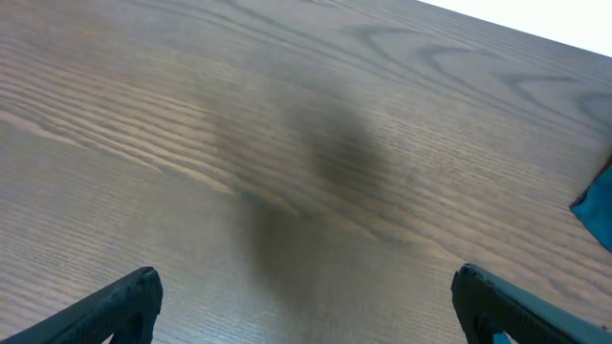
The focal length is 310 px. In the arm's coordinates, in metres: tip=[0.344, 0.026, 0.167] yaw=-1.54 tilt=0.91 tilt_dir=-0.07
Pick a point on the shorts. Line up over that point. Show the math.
Shorts: pixel (599, 206)
Spot straight below the gripper: (278, 306)
Offset right in the picture ~ 0.331 m
Offset up in the picture ~ 0.102 m
Picture right, in the arm's axes = (cos(yaw), sin(yaw)) = (cos(-1.54), sin(-1.54)) = (0.031, -1.000)
Picture up, in the arm's axes = (-sin(yaw), cos(yaw)) = (1.000, 0.031)
Move = offset right * picture right + offset up * picture up = 0.331 * (0.031, -1.000) + 0.102 * (1.000, 0.031) = (0.112, -0.328) m
New position = tip + move = (0.344, 0.026) + (0.112, -0.328) = (0.456, -0.302) m
Distance to move = sqrt(0.112**2 + (-0.328)**2) = 0.347 m
Already lined up (within 0.02 m)? 0.347 >= 0.02, so no
